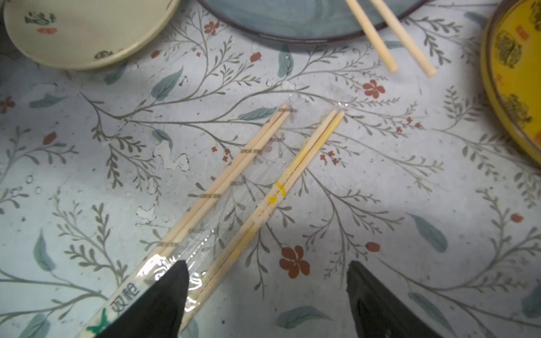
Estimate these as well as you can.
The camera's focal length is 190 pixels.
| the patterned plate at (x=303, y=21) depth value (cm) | 13.4 |
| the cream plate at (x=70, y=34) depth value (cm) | 16.0 |
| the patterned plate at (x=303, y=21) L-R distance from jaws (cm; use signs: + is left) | -2.3 |
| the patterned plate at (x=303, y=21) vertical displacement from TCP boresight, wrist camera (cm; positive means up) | +11.3 |
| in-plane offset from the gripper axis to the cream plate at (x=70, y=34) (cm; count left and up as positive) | (+17.0, +10.9) |
